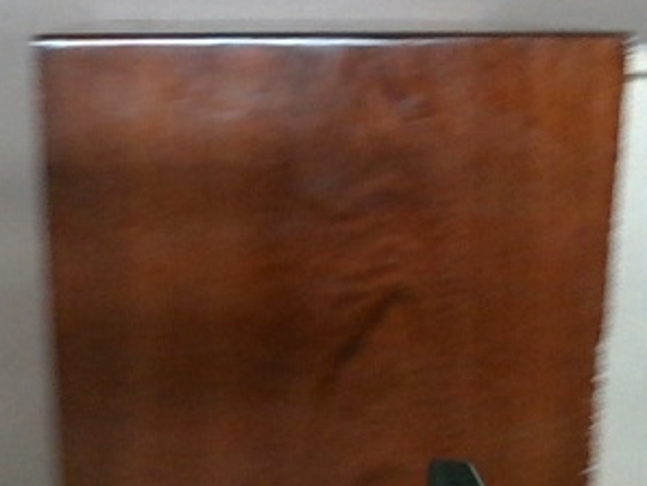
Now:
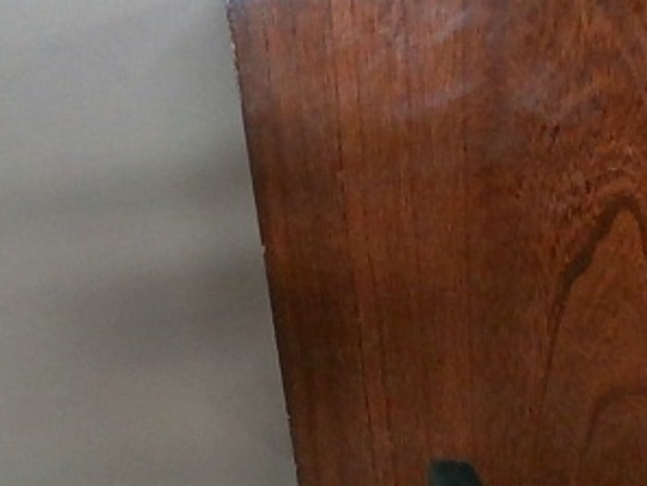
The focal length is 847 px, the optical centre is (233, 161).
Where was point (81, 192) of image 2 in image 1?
out of view
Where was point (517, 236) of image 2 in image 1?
[293, 313]
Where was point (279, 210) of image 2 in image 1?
[66, 258]
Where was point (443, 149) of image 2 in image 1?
[230, 221]
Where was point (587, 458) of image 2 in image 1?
out of view
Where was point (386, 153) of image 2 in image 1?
[174, 218]
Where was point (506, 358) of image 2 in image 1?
[272, 428]
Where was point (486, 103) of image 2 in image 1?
[276, 183]
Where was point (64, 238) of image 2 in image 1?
out of view
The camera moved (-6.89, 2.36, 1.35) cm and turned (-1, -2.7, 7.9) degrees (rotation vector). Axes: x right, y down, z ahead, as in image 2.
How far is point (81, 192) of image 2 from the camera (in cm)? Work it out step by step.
Same point in image 1: out of view, so can't triangulate
Depth by eye ≈ 56.9 cm
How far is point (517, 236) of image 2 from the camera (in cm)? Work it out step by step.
Same point in image 1: (293, 313)
Lens distortion: small
Corrected for the turn = (293, 313) rotated by (1, 2.7, -7.9) degrees = (352, 286)
Disparity in x = 352 - 517 = -165 px
Pixels from centre = 352 - 233 = 119 px
Depth = (focal length × move right - pixels from centre × move ahead) / disparity = (847 × (-6.89) - 119 × 1.35) / (-165) = (-5835.83 - 160.65) / (-165) = -5996.48 / (-165) = 36.3 cm
